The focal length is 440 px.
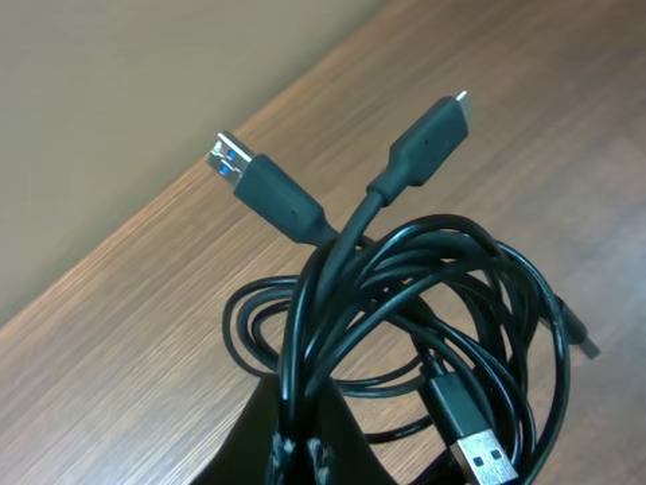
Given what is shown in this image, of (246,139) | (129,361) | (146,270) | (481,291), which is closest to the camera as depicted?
(481,291)

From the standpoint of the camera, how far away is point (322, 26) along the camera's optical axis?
0.48 metres

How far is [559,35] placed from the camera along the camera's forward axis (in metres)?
0.44

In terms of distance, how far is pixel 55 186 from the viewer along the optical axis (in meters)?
0.39

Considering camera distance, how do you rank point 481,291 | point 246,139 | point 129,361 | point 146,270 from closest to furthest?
point 481,291 < point 129,361 < point 146,270 < point 246,139

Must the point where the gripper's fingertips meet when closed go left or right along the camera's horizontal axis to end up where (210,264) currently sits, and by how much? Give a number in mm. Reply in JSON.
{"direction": "left", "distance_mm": 101}

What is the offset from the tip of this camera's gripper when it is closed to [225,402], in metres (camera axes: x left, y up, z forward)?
(0.074, -0.097, 0.258)

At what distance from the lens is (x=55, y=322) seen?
1.375 feet

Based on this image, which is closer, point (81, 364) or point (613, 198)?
point (613, 198)

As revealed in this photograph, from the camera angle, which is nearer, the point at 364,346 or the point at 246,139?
the point at 364,346

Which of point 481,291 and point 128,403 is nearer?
point 481,291

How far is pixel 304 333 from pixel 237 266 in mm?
320

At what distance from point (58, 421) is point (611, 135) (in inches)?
21.42

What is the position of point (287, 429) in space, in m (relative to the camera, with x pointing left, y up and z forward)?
(0.007, -0.034, 0.079)

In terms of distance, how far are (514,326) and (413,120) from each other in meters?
0.33

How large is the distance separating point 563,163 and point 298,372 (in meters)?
0.37

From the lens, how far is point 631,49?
1.353 ft

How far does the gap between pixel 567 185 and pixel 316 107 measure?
24.7cm

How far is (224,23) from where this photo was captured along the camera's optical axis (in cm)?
40.0

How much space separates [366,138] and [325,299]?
35.7 centimetres

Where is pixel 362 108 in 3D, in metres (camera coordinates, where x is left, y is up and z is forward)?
(-0.040, 0.137, 0.448)

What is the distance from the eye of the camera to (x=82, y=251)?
1.465 feet

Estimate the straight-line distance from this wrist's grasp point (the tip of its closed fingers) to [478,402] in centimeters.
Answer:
6.1

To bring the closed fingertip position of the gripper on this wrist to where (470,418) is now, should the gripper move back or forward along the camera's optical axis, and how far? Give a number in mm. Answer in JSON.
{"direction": "forward", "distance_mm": 30}

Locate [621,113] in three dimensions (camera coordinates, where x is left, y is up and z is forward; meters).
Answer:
(-0.258, 0.111, 0.388)

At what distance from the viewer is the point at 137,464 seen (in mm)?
346

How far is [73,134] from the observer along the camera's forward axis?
0.37 m
